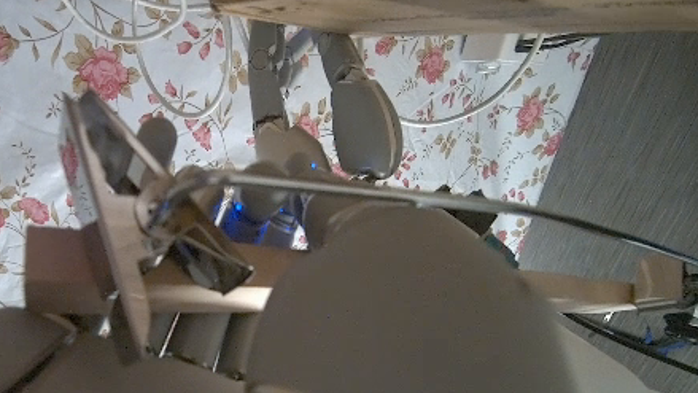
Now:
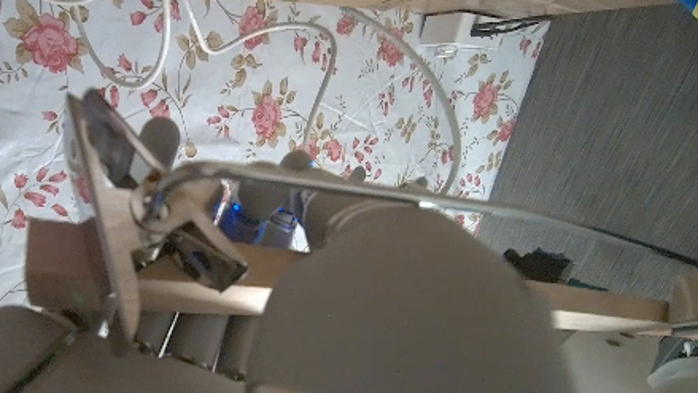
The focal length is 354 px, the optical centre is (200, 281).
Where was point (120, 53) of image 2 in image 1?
[166, 80]
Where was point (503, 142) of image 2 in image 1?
[549, 156]
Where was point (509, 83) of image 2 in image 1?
[556, 97]
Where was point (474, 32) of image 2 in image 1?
[519, 48]
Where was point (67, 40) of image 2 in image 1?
[119, 70]
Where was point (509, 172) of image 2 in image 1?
[556, 186]
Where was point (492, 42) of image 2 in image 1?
[537, 56]
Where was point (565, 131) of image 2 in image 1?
[617, 141]
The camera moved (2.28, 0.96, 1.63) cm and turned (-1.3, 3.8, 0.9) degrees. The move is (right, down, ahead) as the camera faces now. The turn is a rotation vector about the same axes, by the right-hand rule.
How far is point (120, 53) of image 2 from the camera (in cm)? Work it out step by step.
Match in image 1: (166, 80)
Lens distortion: small, but non-square pixels can throw off triangulation
Estimated depth ≈ 47.0 cm
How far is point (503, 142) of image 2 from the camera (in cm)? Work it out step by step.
Match in image 1: (549, 156)
Lens distortion: small, but non-square pixels can throw off triangulation
Estimated depth ≈ 85.0 cm
